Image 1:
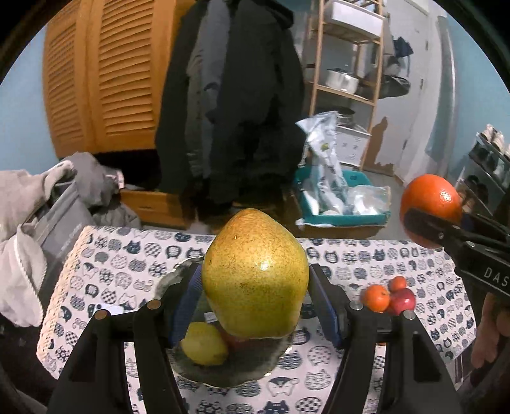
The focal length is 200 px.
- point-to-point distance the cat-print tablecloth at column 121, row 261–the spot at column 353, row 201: 28.0 inches.
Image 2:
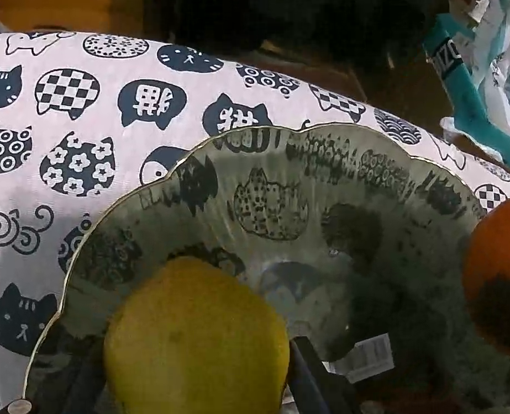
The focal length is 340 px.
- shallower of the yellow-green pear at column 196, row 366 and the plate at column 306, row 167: The yellow-green pear.
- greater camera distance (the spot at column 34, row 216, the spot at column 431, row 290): The spot at column 431, row 290.
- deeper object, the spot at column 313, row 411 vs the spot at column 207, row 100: The spot at column 207, row 100.
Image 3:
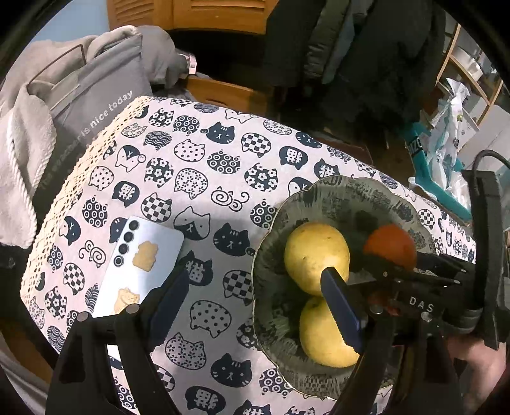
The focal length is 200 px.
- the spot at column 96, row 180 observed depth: 7.8 inches.
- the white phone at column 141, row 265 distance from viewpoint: 6.8 inches.
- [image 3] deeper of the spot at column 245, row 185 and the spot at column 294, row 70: The spot at column 294, row 70.
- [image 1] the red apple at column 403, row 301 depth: 10.9 inches.
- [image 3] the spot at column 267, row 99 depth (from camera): 22.1 inches.
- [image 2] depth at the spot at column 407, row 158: 6.6 inches.
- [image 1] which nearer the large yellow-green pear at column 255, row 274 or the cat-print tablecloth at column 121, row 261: The large yellow-green pear.
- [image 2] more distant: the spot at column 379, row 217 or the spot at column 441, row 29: The spot at column 441, row 29.
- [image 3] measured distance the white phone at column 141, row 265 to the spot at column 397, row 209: 12.5 inches.
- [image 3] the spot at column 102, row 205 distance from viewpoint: 7.5 inches.
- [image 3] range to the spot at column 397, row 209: 8.3 inches.
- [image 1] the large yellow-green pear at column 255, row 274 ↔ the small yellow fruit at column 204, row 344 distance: 8.5 inches.
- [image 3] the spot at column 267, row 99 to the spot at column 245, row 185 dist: 18.8 inches.
